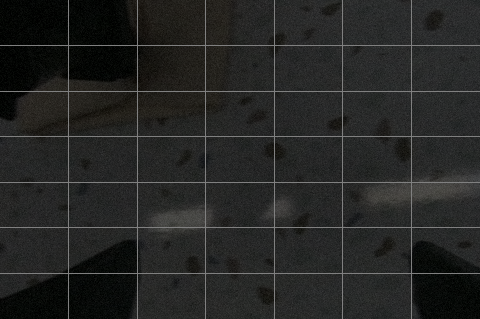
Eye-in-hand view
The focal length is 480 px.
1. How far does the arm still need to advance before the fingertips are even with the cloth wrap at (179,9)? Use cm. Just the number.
35.9
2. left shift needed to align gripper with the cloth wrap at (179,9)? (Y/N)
Y
